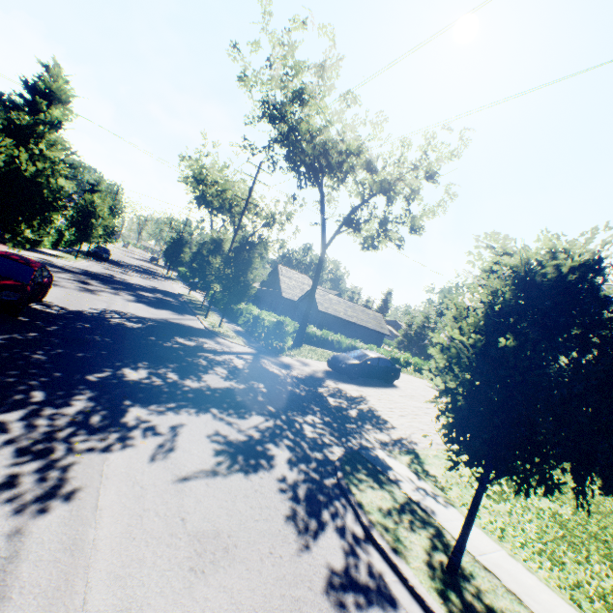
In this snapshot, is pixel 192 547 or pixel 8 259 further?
pixel 8 259

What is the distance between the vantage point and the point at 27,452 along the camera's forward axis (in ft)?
15.7

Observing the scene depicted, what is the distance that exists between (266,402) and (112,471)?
5714 mm

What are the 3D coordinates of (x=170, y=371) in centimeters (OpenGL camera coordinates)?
(-444, -215, -1014)

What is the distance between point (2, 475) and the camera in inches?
167

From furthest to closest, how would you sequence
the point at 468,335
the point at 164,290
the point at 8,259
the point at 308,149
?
the point at 164,290 > the point at 308,149 > the point at 8,259 > the point at 468,335

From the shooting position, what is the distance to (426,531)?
628 cm

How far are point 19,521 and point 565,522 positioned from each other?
12.1 m

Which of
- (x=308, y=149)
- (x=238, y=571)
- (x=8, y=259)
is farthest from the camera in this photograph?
(x=308, y=149)

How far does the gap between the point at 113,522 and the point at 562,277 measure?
24.7 ft

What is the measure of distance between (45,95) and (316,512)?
3383 centimetres

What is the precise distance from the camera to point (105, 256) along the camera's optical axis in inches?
1466

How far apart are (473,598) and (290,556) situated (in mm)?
3061

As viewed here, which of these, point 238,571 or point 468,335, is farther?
point 468,335

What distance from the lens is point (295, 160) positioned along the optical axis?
22734 millimetres

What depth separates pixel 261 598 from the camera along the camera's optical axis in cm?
383

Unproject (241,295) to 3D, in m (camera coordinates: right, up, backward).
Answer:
(-4.29, 0.72, -20.46)

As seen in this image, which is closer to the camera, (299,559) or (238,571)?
(238,571)

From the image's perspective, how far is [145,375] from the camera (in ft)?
30.0

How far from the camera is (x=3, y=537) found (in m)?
3.48

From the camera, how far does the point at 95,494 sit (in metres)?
4.45

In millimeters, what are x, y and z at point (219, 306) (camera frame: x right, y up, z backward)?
(-8746, 20, -31394)

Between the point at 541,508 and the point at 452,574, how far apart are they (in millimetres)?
5787
